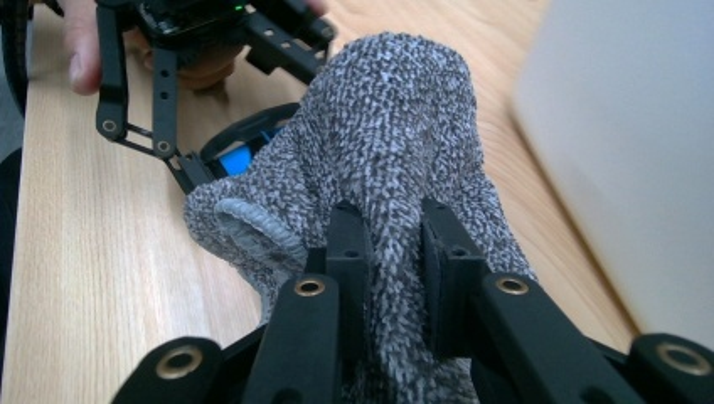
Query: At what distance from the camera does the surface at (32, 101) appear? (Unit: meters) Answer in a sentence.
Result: The surface at (32, 101) sits about 0.245 metres away.
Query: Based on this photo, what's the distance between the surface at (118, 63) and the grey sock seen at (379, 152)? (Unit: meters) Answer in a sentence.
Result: I'd say 0.136 metres.
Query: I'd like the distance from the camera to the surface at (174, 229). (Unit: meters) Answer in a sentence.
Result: The camera is 0.197 metres from the surface at (174, 229).
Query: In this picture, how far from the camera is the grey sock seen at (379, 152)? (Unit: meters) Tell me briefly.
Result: About 0.100 metres.
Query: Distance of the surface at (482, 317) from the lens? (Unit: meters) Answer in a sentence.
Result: That's 0.068 metres.
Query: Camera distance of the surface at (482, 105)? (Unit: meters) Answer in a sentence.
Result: The camera is 0.259 metres from the surface at (482, 105).
